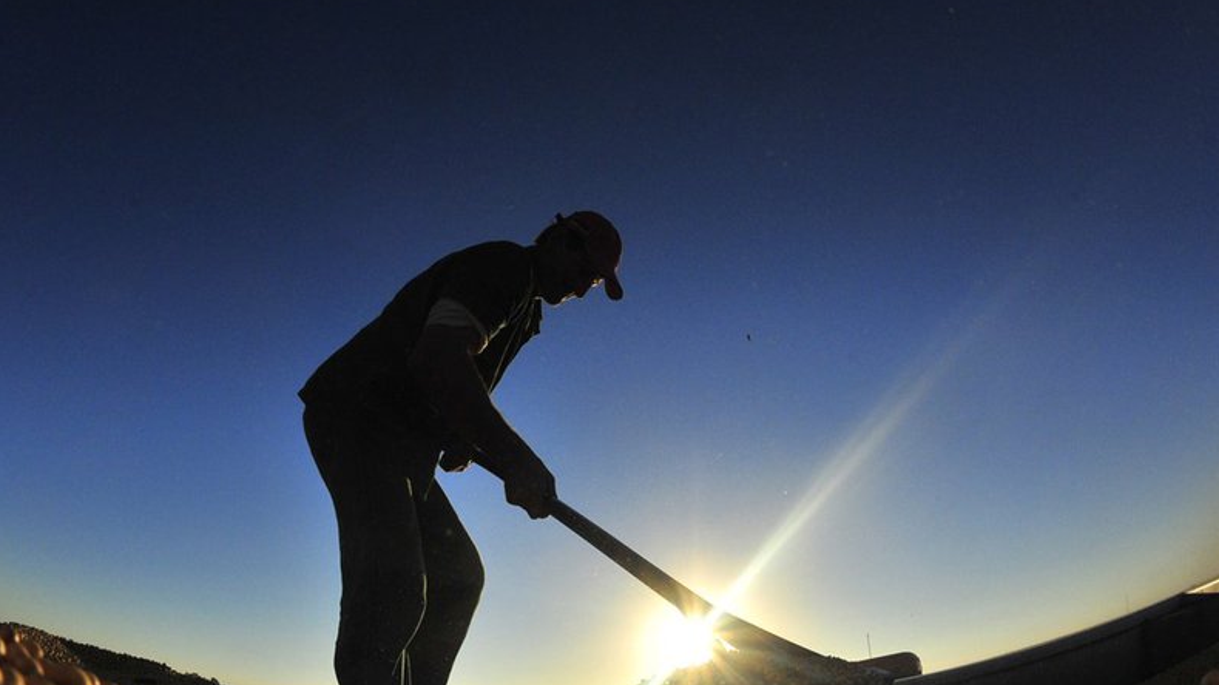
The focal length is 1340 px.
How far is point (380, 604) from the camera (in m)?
3.573
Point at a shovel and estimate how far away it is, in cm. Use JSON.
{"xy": [705, 608], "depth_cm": 360.3}
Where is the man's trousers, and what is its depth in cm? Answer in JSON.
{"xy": [394, 563], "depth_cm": 361.1}
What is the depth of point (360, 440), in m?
3.784
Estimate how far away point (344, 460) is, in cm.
377.1
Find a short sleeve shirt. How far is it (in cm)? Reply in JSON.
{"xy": [405, 321], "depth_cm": 385.5}
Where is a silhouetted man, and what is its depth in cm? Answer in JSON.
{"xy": [426, 429], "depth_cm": 390.3}
